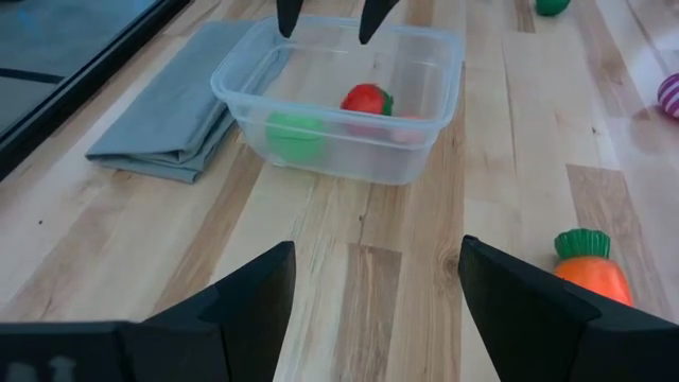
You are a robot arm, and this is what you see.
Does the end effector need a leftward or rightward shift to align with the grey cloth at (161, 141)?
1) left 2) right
1
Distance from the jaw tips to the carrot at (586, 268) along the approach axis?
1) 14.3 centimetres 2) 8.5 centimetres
2
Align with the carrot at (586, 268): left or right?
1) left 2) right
2
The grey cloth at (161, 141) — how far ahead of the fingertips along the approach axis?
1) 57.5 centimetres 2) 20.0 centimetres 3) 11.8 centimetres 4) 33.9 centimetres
2
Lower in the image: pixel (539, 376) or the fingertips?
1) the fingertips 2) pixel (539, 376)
2
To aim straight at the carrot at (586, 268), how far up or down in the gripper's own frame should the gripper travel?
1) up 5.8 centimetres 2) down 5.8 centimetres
2
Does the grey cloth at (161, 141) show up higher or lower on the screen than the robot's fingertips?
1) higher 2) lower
1
